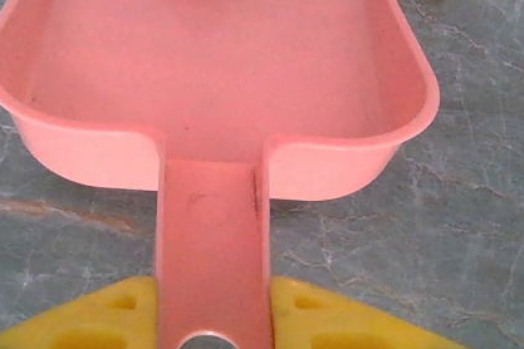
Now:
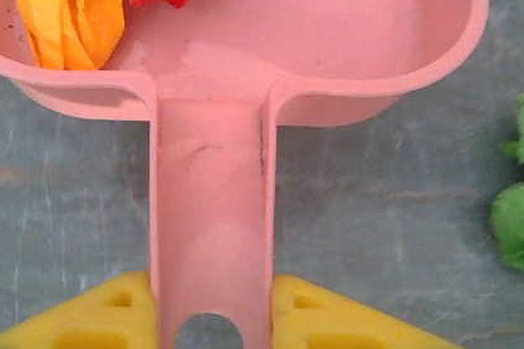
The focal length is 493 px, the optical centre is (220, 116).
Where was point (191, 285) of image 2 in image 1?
moved
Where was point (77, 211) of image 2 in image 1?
hidden
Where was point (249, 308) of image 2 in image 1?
moved
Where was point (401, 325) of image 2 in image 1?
on the gripper
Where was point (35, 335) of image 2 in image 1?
on the gripper
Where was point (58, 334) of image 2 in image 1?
on the gripper
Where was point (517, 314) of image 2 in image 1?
out of view
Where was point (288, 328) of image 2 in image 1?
on the gripper
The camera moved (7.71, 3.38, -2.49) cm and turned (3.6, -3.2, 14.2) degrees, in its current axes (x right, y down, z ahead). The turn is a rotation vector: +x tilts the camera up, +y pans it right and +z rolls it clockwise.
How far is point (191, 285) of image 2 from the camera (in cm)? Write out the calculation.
Same point in image 1: it moved, so can't triangulate
Depth by eye ≈ 9.1 cm
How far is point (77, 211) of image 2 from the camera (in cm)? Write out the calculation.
Same point in image 1: hidden, so can't triangulate
Depth by eye ≈ 20.1 cm
